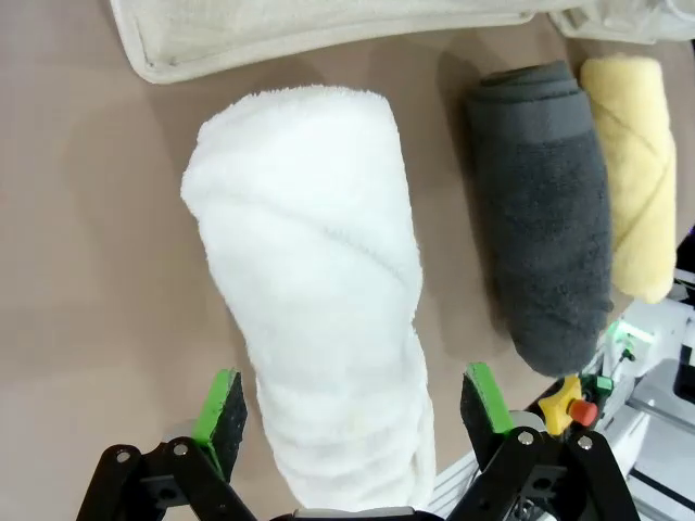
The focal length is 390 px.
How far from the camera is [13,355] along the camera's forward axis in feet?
0.46

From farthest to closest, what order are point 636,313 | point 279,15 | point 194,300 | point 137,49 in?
point 636,313, point 194,300, point 137,49, point 279,15

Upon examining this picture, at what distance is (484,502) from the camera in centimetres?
7.2

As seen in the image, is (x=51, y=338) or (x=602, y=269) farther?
(x=602, y=269)

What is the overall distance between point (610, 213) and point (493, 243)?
81 millimetres

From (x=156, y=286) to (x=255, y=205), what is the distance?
0.286ft

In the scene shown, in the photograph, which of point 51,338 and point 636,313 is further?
point 636,313

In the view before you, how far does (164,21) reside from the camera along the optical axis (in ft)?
0.34

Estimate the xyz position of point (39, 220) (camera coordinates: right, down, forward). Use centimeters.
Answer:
(-14.0, -2.1, 14.0)

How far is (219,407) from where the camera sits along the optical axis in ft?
0.38

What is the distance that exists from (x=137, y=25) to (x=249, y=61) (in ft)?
0.19

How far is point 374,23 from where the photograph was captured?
175 millimetres

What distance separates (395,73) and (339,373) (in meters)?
0.17

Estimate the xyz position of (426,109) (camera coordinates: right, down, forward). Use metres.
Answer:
(0.047, -0.093, 0.217)

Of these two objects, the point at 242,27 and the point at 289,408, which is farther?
the point at 289,408

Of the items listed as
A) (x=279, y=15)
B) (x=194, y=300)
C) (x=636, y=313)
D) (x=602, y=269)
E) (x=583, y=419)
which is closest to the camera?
(x=279, y=15)

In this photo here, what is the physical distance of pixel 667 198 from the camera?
26.3 centimetres

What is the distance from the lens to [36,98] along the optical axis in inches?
5.03

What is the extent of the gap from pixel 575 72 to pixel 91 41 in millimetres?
355

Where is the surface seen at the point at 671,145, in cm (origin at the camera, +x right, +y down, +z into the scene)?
(29.5, -10.9, 25.7)

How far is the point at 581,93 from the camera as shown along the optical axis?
179 mm

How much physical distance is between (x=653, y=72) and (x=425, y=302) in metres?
0.29

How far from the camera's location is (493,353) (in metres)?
0.28
